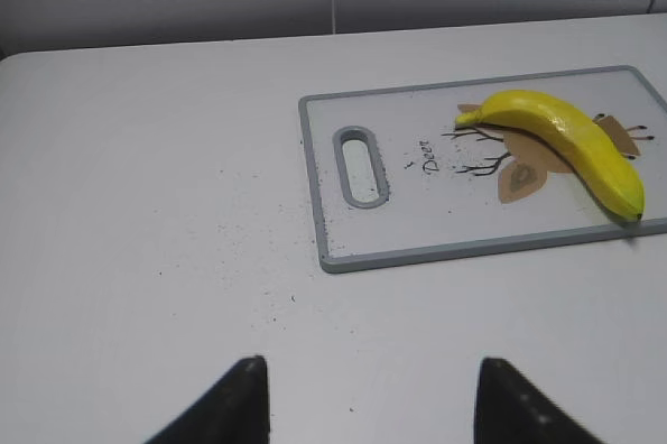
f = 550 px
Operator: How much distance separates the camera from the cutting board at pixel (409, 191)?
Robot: Approx. 47.6 centimeters
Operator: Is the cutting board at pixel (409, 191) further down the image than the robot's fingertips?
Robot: No
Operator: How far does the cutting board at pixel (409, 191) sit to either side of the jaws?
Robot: Right by 3.7 centimeters
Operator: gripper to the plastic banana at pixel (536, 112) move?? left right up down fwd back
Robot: Right by 15.2 centimeters, up by 1.7 centimeters and forward by 41.0 centimeters
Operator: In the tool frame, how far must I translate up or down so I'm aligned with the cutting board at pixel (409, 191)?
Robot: Down by 4.4 centimeters
